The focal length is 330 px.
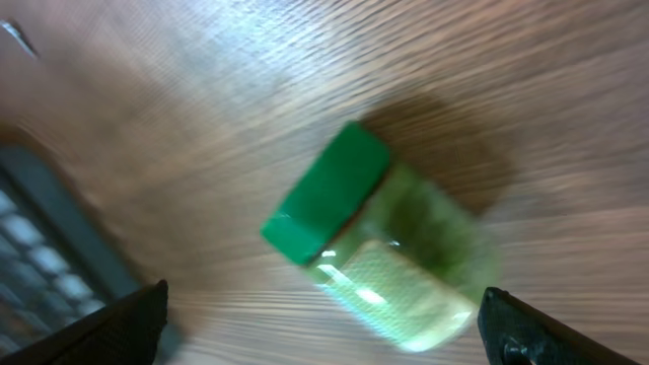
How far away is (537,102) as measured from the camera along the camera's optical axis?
12.6 centimetres

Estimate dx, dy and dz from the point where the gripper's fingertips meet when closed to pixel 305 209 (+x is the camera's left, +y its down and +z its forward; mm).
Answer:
(5, -25, 25)

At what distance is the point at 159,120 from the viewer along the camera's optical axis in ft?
0.724

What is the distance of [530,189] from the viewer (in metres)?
0.144

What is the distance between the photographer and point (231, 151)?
20.9cm

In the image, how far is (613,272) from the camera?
148mm

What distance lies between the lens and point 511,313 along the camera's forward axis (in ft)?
0.258

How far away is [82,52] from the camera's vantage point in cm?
21.7

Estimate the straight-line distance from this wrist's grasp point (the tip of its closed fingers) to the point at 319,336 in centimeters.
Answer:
21.1

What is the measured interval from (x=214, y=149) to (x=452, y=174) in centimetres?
14.5

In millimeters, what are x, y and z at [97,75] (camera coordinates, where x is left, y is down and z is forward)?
(153, -73, 223)

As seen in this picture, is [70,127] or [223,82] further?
[70,127]

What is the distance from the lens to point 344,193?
11.9cm

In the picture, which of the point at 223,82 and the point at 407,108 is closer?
the point at 407,108

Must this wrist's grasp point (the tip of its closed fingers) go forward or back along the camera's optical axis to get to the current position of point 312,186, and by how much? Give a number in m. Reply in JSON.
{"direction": "forward", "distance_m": 0.026}

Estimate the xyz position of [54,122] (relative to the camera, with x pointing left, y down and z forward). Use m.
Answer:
(0.228, -0.051, 0.278)

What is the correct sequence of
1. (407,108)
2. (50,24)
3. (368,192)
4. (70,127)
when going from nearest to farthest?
(368,192) < (407,108) < (50,24) < (70,127)

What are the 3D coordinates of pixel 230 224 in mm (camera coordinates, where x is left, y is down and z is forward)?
(69, 32, 249)

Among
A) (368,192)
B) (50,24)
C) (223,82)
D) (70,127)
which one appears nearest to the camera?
(368,192)

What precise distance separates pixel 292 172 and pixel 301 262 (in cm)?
7.8

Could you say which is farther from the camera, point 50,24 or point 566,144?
point 50,24

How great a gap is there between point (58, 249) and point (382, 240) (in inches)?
13.59

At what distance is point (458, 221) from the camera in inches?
5.19

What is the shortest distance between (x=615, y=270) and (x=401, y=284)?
108mm

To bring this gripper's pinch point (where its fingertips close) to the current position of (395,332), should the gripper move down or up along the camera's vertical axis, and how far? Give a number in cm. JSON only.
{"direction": "down", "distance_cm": 2.2}

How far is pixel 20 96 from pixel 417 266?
0.347 meters

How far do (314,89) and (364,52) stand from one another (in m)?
0.031
